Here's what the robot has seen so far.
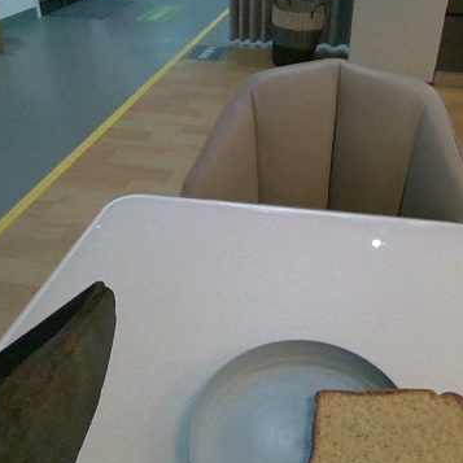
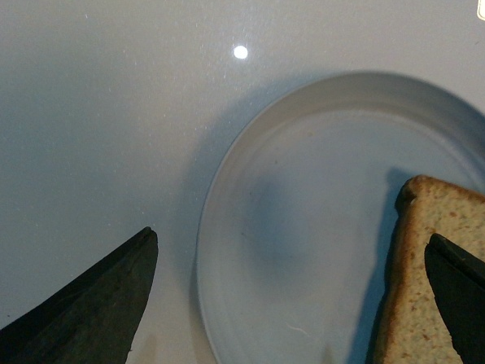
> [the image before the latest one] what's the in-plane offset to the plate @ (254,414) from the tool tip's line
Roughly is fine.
0.03 meters to the left / 0.34 meters down
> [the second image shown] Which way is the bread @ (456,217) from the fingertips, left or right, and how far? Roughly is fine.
0.09 meters to the right
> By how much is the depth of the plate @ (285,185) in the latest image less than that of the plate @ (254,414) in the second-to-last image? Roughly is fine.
0.29 meters
